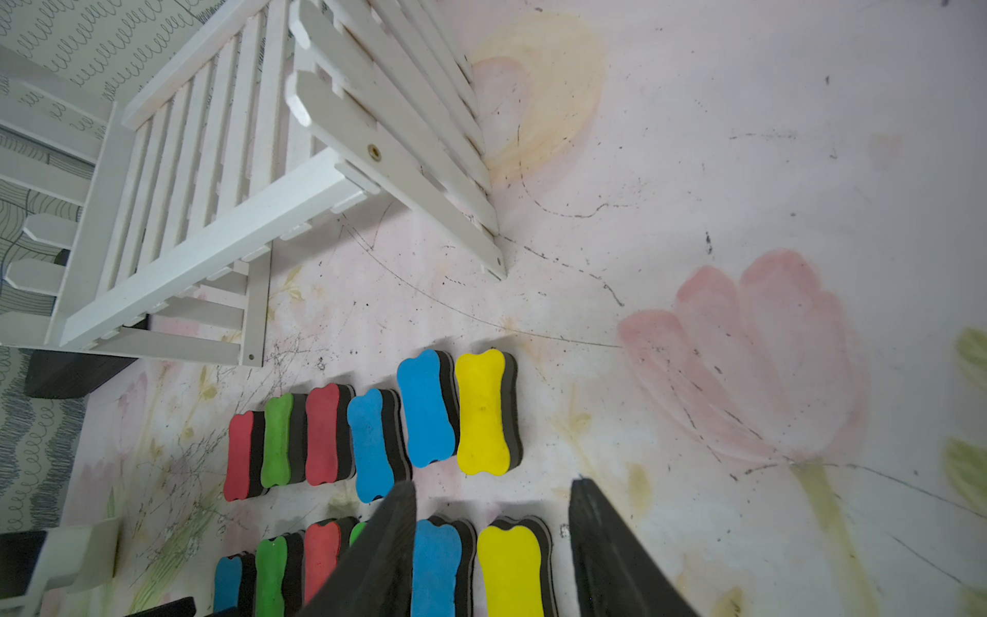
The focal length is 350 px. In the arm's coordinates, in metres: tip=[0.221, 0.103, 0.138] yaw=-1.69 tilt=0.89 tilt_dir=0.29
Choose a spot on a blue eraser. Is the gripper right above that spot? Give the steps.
Blue eraser: at (430, 401)
Spot straight below the gripper: (587, 462)
Gap right in the image ~ -0.101 m
Gap up in the image ~ 0.033 m
Image right, in the arm's axes = (cos(yaw), sin(yaw)) = (cos(-1.69), sin(-1.69)) = (-0.119, -0.993)
Image up, in the arm's axes = (-sin(yaw), cos(yaw)) = (0.993, -0.119)
Move = gap right * image right + gap up * image up = -0.101 * (-0.119, -0.993) + 0.033 * (0.993, -0.119) = (0.045, 0.096) m
New position = tip + move = (0.221, 0.103) + (0.045, 0.096) = (0.266, 0.199) m
Distance to move = sqrt(0.045**2 + 0.096**2) = 0.106 m
Lined up (within 0.02 m)? 0.106 >= 0.02, so no
